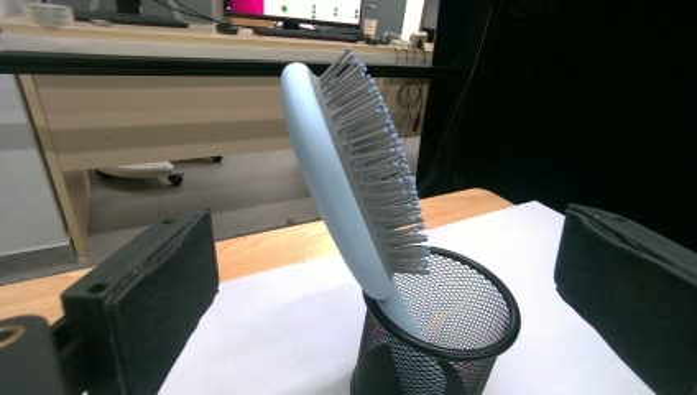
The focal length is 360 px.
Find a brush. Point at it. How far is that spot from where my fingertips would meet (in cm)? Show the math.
Where the fingertips would meet: pixel (379, 221), depth ≈ 11.4 cm
Brush: pixel (347, 145), depth ≈ 13.4 cm
Forward = object depth - fingertip depth = 13.4 - 11.4 = 2.0 cm
Right of the fingertips ≈ -1.0 cm
Down from the fingertips ≈ -2.7 cm
Total distance = √(forward² + right² + down²) = √(2.0² + (-1.0)² + (-2.7)²) = 3.5 cm
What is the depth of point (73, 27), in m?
0.985
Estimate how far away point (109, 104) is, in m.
1.102
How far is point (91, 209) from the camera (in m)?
1.518
